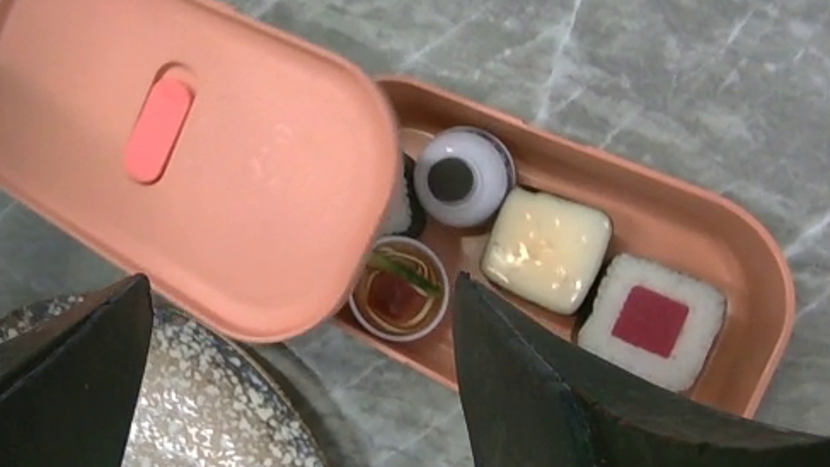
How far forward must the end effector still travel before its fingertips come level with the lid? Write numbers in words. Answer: three inches
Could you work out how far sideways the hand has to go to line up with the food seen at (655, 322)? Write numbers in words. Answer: right by five inches
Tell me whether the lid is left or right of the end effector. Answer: left
